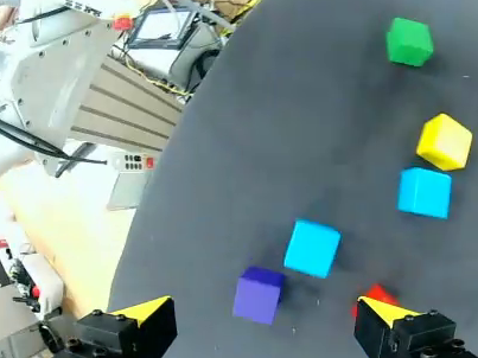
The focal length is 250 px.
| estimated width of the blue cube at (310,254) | 29 mm |
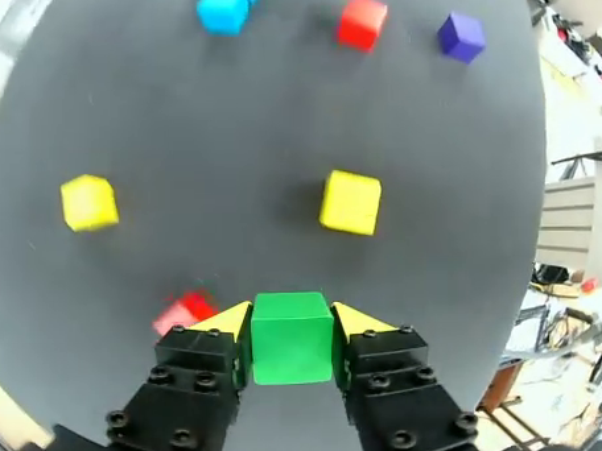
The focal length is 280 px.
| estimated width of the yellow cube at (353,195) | 33 mm |
